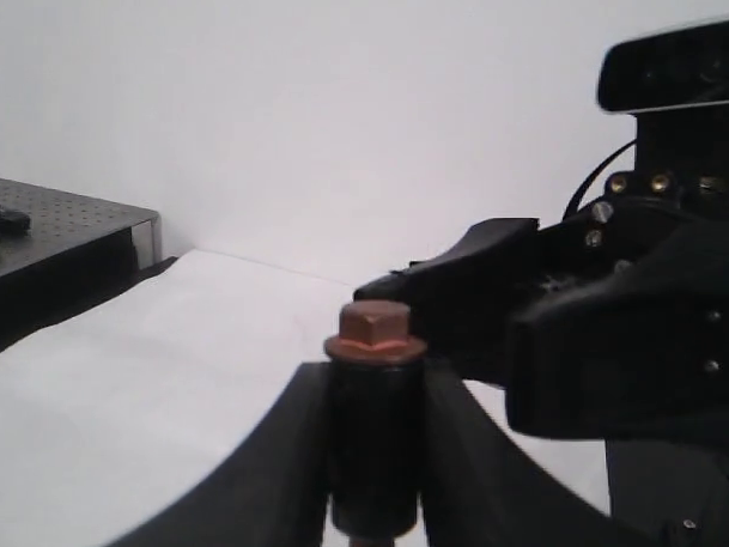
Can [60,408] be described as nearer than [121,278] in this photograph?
Yes

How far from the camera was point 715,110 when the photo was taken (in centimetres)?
19.0

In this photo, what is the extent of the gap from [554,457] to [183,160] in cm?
56.1

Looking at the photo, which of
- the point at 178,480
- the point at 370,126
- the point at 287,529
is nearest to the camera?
the point at 287,529

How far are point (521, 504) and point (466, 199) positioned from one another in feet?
1.935

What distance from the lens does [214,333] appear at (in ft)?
2.131

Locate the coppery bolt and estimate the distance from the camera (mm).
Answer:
(372,329), 109 mm

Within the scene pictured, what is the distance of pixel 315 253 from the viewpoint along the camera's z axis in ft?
2.448

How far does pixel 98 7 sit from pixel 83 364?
44.3 centimetres

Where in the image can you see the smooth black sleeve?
(372,407)

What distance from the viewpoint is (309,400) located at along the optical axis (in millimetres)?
99

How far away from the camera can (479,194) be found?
63.6 centimetres

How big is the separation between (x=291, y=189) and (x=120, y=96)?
0.864 feet

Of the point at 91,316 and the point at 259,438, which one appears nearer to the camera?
the point at 259,438

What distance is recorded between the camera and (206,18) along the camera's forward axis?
0.678 m

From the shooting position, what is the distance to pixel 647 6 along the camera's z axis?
50.6cm

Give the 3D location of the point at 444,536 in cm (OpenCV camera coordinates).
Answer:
(1.2, 3.9, 9.1)

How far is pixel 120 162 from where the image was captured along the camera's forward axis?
808 mm

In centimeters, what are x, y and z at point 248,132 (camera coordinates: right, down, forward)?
(-14.1, -17.2, 71.5)
